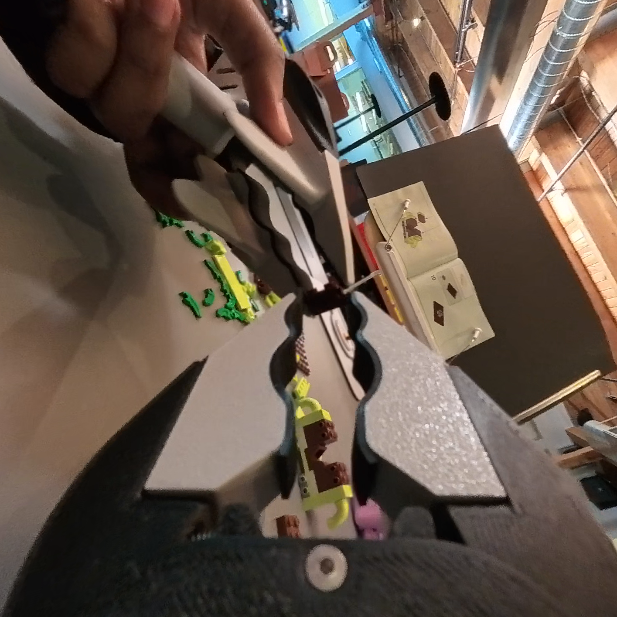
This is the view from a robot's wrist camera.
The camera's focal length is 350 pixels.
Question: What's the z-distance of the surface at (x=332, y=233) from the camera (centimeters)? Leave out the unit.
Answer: 15.2

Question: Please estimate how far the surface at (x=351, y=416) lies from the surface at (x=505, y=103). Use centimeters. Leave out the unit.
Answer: 443.8

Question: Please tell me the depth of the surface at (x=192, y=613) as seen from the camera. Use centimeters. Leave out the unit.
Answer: 4.4

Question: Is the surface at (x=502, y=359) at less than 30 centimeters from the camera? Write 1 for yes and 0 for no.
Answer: 0

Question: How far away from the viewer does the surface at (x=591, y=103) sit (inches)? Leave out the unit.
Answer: 133.7

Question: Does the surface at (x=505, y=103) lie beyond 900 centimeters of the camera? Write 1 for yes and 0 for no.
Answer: 0

